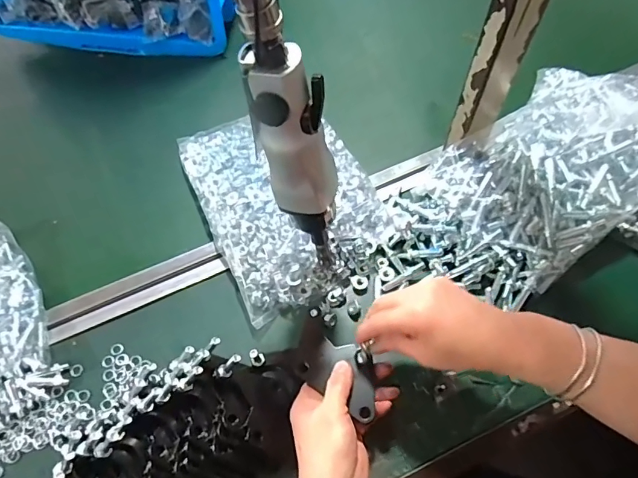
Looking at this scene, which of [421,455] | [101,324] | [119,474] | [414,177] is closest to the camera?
[119,474]

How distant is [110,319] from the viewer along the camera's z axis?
18.25 inches

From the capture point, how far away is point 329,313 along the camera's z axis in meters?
0.469

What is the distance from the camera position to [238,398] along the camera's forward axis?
1.334 feet

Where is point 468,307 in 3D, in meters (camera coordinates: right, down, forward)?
(0.117, 0.054, 0.348)

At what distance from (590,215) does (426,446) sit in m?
0.282

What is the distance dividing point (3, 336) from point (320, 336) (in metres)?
0.324

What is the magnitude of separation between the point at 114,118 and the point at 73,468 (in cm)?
45.3

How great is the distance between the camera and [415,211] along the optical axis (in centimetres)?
51.5

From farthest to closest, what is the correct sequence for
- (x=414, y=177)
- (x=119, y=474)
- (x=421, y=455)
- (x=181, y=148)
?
(x=181, y=148), (x=414, y=177), (x=421, y=455), (x=119, y=474)

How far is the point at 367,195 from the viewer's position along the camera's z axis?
1.652ft

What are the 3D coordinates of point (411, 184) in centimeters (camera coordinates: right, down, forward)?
(10.7, -6.3, 52.5)

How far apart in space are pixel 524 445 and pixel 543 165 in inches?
13.30

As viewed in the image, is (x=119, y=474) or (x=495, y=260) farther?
(x=495, y=260)

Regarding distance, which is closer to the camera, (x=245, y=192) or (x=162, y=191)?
(x=245, y=192)

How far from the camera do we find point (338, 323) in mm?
466

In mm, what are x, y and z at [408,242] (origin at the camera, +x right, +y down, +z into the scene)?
(100, 5, 506)

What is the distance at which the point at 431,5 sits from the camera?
2.206ft

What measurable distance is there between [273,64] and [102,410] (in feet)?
1.208

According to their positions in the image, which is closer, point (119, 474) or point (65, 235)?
point (119, 474)

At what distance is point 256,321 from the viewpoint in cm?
45.9

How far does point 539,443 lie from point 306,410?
1.120ft

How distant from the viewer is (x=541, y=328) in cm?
34.4
